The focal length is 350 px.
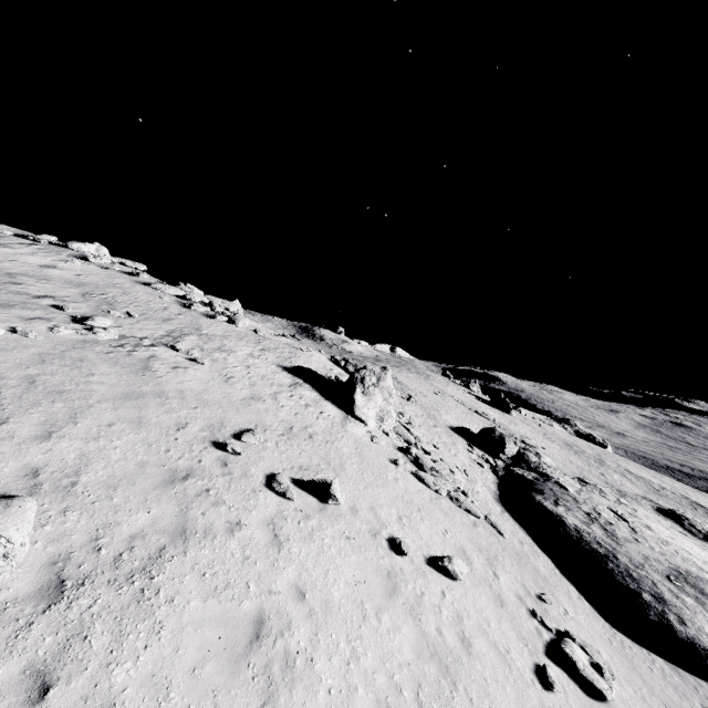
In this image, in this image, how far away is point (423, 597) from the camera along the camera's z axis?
8.98 m

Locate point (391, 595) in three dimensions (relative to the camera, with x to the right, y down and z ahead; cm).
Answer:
(89, 580, 849)

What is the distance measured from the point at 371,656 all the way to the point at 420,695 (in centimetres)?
107

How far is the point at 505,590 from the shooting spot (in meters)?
11.2

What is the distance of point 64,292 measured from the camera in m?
17.4

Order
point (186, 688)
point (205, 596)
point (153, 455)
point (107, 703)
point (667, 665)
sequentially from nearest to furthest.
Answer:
point (107, 703), point (186, 688), point (205, 596), point (153, 455), point (667, 665)

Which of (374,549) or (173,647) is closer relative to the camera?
(173,647)

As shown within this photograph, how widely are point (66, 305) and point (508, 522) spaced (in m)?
22.7

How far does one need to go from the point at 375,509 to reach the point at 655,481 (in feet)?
175

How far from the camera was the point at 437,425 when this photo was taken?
27141 millimetres

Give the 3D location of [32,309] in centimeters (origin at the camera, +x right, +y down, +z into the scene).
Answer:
(-1315, -183, 1448)

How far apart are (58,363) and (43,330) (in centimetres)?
292

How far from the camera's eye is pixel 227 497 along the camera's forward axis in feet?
29.4

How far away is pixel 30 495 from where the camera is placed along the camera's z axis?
6727 millimetres

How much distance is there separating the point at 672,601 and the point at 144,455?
19755 millimetres

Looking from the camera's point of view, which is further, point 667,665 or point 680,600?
point 680,600

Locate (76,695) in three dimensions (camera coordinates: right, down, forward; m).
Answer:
(-3.47, 4.28, 4.44)

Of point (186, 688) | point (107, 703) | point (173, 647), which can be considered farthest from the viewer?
point (173, 647)

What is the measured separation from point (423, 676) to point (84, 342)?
49.7 ft

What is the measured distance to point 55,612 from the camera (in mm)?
5160

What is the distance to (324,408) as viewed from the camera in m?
17.7

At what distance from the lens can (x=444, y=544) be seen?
11.9 m

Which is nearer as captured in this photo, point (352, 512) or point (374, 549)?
point (374, 549)
